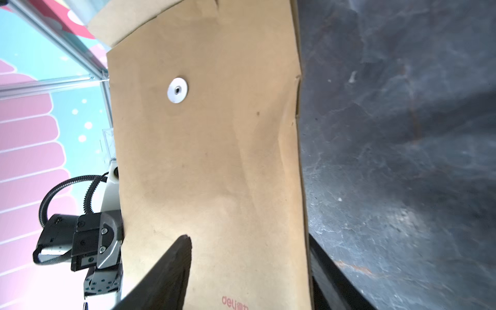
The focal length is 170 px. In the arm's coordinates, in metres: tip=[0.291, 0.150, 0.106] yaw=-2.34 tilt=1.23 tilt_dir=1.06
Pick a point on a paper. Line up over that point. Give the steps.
Paper: pixel (209, 164)
Spot straight below the gripper: (275, 237)
Offset right in the image ≈ -0.063 m
Offset up in the image ≈ 0.005 m
Image right, in the arm's axes = (cos(yaw), sin(yaw)) = (cos(-2.34), sin(-2.34)) = (-0.696, -0.718)
Image up, in the arm's axes = (-sin(yaw), cos(yaw)) = (0.718, -0.696)
Move = offset right × image right + offset up × image up = -0.063 × (-0.696, -0.718) + 0.005 × (0.718, -0.696) = (0.047, 0.042) m
New position = tip + move = (0.291, 0.150) + (0.047, 0.042) = (0.338, 0.192) m
Distance to move = √(0.047² + 0.042²) = 0.063 m
Lined up to begin with (within 0.02 m)? 0.063 ≥ 0.02, so no
